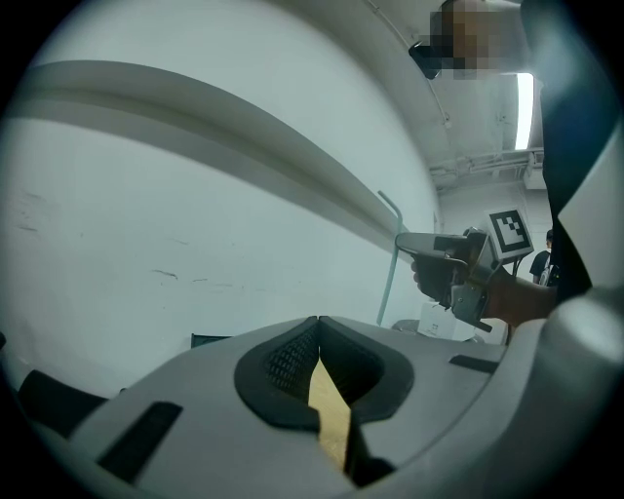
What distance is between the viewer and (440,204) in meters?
2.326

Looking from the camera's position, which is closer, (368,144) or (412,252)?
(412,252)

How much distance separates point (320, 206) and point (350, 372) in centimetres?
62.7

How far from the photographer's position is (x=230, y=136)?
392 millimetres

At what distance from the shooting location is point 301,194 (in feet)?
1.902

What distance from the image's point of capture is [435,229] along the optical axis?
1.817 m

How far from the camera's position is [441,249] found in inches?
5.89

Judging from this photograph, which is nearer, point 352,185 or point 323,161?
point 323,161

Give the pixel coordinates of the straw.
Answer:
[392, 273]

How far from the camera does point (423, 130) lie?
1.368 meters

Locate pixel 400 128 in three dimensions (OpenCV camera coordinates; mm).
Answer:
(844, -1183, 1091)

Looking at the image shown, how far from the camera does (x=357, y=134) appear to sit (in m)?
0.581

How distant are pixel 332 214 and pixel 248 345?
26.28 inches

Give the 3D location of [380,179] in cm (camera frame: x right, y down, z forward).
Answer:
(34.5, -35.6, 69.3)

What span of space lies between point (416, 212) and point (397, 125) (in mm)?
872

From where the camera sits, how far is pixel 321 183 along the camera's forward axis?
2.102 ft

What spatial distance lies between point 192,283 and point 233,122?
0.506 m

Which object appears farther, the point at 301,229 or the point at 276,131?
the point at 301,229
